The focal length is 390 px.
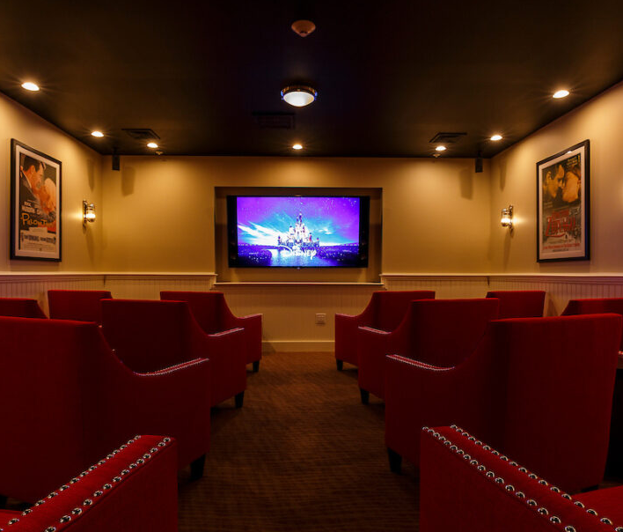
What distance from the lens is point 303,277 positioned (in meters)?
5.94

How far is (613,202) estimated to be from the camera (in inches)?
148

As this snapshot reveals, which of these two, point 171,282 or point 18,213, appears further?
point 171,282

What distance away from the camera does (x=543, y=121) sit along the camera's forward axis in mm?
4641

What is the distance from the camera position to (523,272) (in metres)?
5.14

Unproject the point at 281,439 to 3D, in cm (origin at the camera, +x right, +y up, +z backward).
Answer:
(-20, -115, -249)

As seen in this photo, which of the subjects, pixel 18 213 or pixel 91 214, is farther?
pixel 91 214

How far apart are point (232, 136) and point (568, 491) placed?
479cm

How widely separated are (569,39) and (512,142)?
7.98 feet

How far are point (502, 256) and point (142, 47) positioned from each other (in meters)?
5.09

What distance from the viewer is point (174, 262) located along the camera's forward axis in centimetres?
574

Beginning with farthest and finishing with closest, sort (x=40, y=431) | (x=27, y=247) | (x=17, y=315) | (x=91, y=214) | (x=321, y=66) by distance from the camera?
(x=91, y=214)
(x=27, y=247)
(x=321, y=66)
(x=17, y=315)
(x=40, y=431)

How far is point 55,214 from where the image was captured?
4.46m

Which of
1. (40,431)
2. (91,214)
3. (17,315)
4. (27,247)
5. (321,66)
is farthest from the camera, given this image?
(91,214)

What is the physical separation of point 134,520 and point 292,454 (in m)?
1.75

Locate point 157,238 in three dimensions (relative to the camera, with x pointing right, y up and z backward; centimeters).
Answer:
(-233, 41, -573)

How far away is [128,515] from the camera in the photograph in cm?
66

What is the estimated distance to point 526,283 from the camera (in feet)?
16.5

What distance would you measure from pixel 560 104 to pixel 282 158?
11.4ft

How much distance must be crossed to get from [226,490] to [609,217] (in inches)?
162

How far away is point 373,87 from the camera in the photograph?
3.77 metres

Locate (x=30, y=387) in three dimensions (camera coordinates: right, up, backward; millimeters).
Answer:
(-1015, -437, -1337)

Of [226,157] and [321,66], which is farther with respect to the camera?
[226,157]
